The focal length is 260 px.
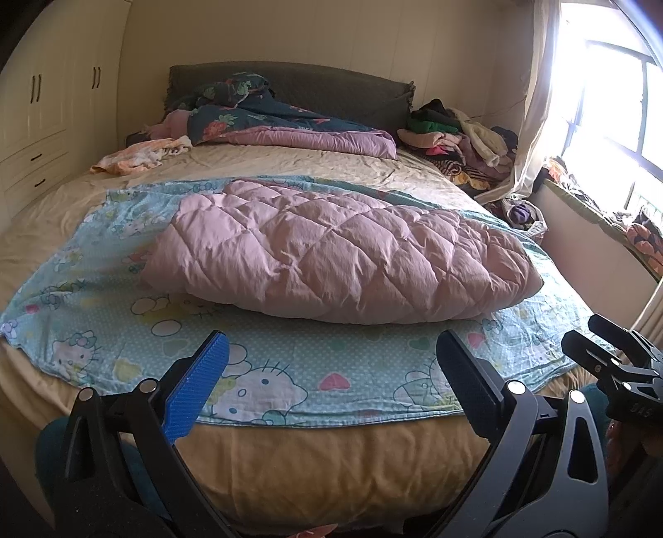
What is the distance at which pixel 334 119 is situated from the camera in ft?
4.542

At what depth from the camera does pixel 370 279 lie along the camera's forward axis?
27.8 centimetres

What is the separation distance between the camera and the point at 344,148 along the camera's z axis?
4.246 feet

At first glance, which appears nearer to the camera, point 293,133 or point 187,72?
point 293,133

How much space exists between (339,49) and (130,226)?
2263 millimetres

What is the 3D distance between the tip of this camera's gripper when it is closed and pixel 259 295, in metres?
0.137

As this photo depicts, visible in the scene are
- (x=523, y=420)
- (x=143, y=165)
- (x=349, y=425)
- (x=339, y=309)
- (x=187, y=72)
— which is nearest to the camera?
(x=523, y=420)

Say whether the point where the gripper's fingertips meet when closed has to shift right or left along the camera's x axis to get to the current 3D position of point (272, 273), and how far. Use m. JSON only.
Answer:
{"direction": "left", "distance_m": 0.059}

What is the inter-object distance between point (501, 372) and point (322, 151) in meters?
1.282

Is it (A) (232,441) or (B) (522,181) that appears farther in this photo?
(B) (522,181)

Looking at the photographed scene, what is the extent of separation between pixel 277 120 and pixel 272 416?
1.430 meters

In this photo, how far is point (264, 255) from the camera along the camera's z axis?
0.854 feet

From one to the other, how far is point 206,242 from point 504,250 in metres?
0.437

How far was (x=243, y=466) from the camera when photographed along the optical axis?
0.168 m

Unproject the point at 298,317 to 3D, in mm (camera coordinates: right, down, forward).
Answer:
(-37, 59, 277)

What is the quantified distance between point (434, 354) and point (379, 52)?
2518mm

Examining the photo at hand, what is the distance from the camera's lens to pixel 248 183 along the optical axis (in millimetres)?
440

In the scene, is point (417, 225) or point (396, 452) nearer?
point (396, 452)

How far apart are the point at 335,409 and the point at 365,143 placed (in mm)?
1387

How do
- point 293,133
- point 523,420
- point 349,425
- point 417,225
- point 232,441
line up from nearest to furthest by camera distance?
point 523,420 → point 232,441 → point 349,425 → point 417,225 → point 293,133

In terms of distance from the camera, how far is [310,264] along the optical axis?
0.868 ft

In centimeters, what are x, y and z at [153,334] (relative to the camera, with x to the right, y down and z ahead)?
(-20.9, 8.3, 23.8)

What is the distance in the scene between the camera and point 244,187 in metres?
0.427

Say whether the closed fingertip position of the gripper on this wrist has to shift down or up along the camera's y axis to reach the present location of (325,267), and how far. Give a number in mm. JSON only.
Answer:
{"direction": "up", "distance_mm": 31}

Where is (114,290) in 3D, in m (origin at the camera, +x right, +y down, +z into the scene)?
(-0.311, 0.038, 0.266)

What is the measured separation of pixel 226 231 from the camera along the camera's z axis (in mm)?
261

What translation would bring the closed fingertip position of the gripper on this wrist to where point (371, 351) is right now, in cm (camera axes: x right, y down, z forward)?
(4.6, 7.0, 15.7)
